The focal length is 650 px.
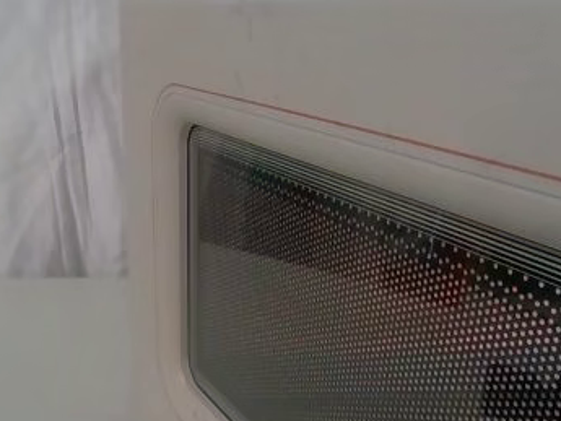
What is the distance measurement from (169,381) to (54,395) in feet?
0.459

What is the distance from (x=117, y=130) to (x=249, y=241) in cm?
44.2

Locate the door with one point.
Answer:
[464, 98]

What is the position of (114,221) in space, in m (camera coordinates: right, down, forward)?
(-0.176, 0.013, 0.679)

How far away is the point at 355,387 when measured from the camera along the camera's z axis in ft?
0.689

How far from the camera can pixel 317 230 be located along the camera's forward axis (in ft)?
0.700

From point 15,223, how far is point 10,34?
18.7 cm

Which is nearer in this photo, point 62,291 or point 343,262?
point 343,262

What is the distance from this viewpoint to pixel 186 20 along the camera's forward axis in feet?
0.847

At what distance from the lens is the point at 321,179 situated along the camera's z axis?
20.8 cm

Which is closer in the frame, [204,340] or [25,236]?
[204,340]

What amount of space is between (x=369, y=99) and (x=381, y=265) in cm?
4.8

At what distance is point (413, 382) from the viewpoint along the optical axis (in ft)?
0.614

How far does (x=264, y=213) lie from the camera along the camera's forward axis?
0.787ft

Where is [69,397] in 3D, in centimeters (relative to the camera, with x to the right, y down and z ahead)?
(-14.5, 12.8, 42.6)

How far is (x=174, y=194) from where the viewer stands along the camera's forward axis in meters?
0.296

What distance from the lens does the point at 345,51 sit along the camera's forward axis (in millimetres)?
188

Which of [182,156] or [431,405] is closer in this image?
[431,405]
